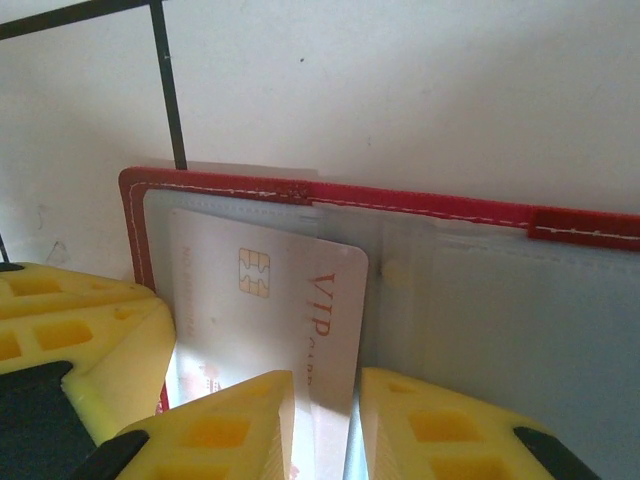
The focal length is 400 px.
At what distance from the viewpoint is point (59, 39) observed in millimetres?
107

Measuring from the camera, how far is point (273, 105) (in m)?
0.086

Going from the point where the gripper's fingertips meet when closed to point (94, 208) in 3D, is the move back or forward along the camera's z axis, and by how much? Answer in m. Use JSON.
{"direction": "forward", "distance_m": 0.029}

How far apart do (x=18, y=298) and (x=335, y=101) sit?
0.086 meters

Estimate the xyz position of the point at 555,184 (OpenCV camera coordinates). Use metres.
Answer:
(0.040, -0.010, 0.067)

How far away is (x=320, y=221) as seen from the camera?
84 mm

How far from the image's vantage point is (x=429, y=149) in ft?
0.244

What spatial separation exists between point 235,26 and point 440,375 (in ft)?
0.282

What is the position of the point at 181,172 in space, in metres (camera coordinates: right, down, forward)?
(-0.035, -0.018, 0.100)

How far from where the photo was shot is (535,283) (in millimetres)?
69

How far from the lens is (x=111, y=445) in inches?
2.37

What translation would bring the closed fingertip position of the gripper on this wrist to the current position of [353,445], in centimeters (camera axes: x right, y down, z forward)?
(0.6, 1.5, 0.3)

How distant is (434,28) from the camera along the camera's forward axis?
0.068 metres

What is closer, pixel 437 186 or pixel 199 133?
pixel 437 186

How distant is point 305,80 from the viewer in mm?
81

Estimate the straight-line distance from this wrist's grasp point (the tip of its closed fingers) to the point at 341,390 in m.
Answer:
0.003

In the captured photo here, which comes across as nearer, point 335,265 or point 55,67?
point 335,265

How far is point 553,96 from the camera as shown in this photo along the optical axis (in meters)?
0.064

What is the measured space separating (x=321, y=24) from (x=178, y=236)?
60 mm

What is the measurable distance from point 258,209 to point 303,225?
0.46 inches

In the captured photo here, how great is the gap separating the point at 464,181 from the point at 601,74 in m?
0.026

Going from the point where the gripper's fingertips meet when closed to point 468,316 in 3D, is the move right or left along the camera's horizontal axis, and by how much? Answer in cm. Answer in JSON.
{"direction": "right", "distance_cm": 2.7}

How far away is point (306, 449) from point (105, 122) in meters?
0.104

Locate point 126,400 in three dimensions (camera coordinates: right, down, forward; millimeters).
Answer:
(-43, 35, 87)
